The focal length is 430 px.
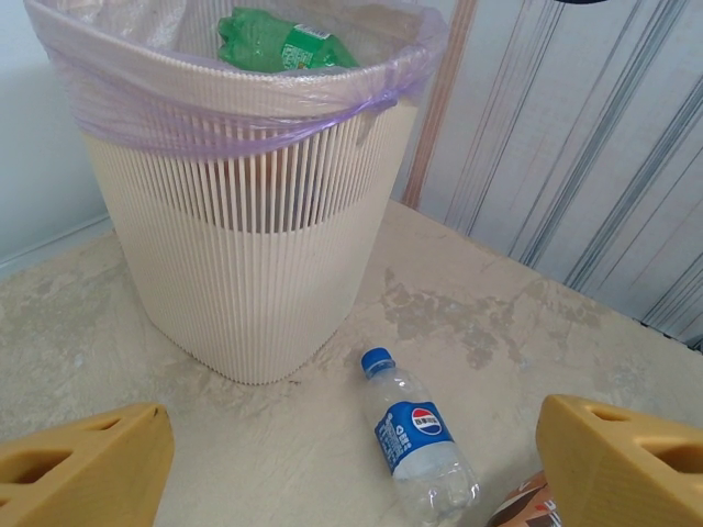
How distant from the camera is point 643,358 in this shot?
519mm

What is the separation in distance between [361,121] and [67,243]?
1.589ft

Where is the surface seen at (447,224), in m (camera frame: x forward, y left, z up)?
(0.747, -0.175, 0.063)

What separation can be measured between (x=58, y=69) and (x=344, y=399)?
1.138 feet

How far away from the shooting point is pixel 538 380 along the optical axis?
18.53 inches

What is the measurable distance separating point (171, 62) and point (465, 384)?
396mm

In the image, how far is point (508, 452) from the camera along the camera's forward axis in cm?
40.1

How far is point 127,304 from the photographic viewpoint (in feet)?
1.527

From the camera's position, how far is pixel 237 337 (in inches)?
14.18

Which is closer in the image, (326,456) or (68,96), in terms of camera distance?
(68,96)

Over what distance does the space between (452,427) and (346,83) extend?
33.2cm

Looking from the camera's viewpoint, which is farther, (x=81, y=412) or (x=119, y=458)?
(x=81, y=412)

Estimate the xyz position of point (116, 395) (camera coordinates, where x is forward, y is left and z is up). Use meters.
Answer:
(0.386, 0.209, -0.123)

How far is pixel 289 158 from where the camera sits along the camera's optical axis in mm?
244

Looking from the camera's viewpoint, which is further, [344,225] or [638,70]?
[638,70]

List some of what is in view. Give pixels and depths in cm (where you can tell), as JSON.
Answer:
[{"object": "clear blue-label bottle", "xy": [420, 437]}, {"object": "beige bin wall", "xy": [242, 264], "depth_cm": 29.6}]

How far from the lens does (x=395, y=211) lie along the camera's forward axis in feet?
2.232

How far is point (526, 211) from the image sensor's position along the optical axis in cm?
65.4
